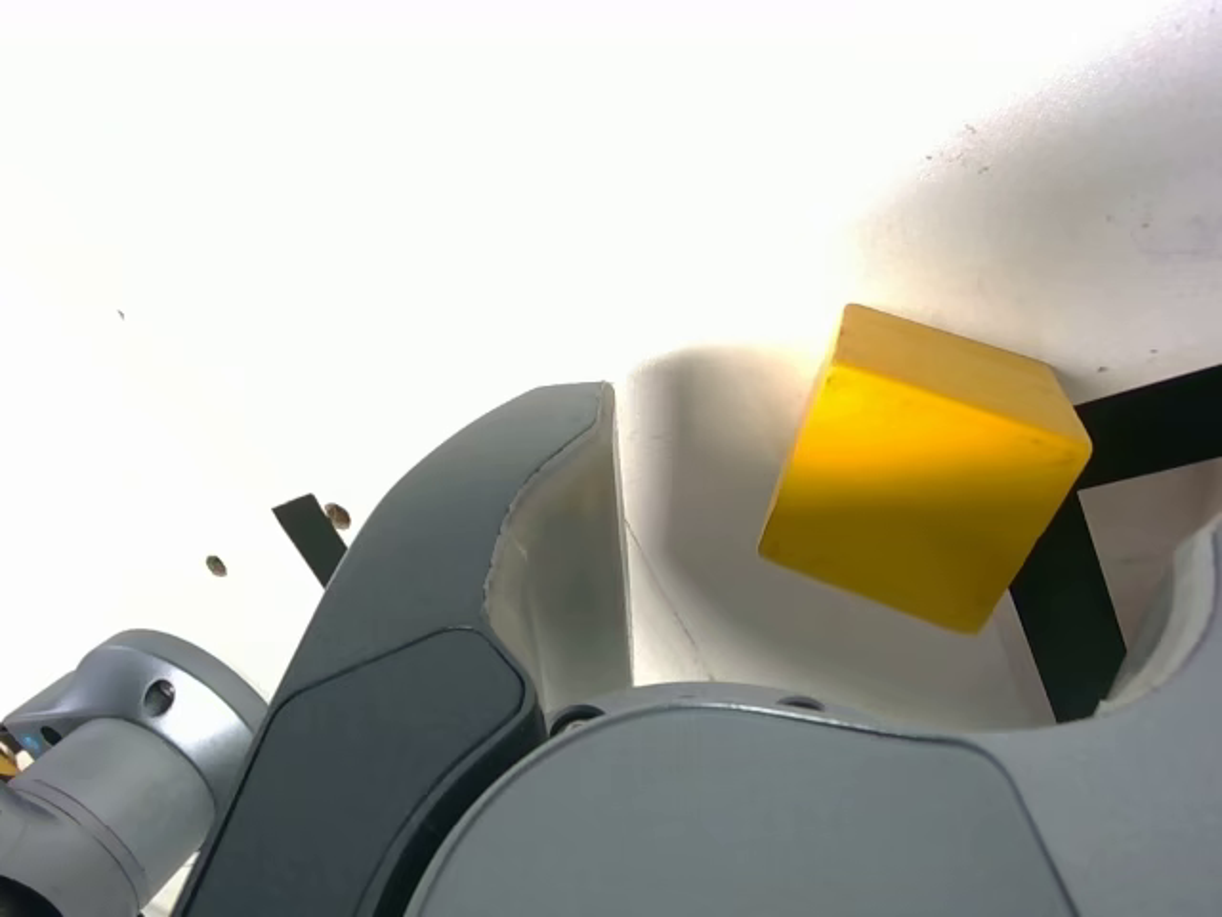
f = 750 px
What's the actual width across the yellow cube at column 940, row 453 (cm)? Number only.
Answer:
4.1
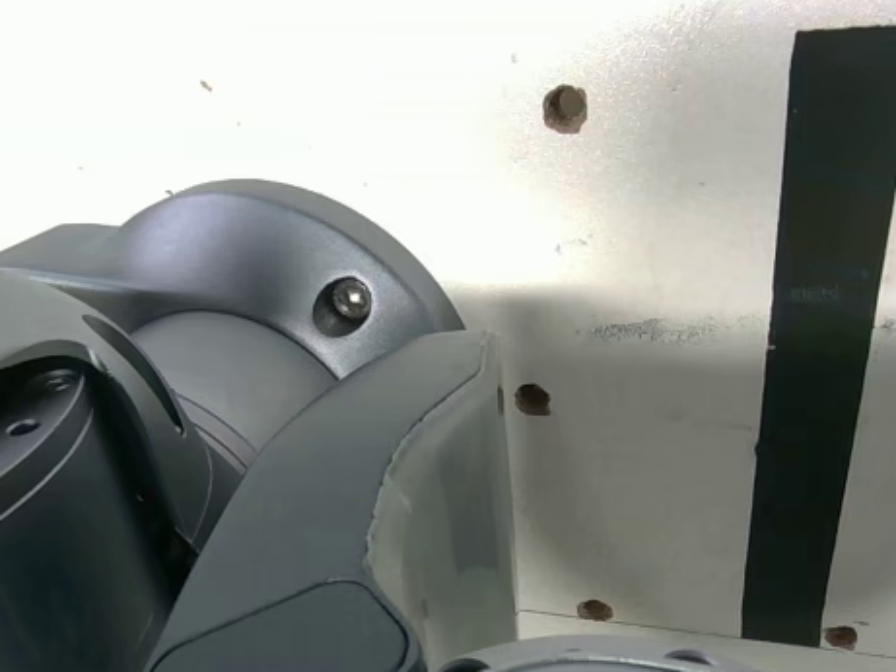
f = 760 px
What's the actual width across the straight black strip at column 852, row 76 (cm)? Number only.
Answer:
1.9
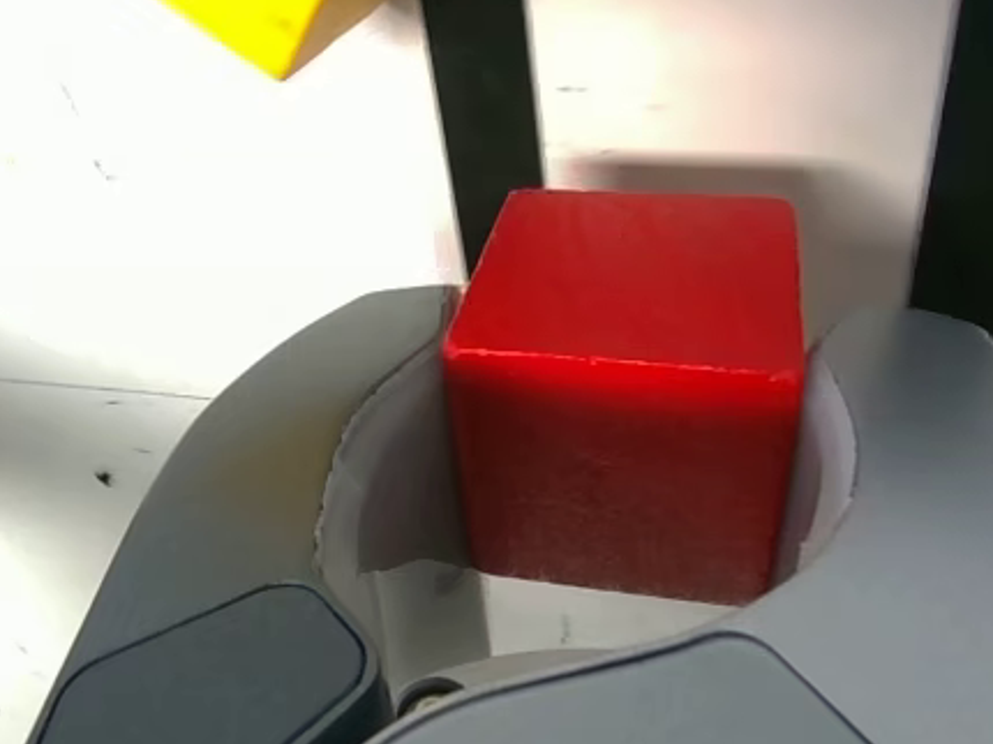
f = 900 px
What's the actual width across the small solid red cube at column 626, row 343 (cm)? Number only.
Answer:
3.9
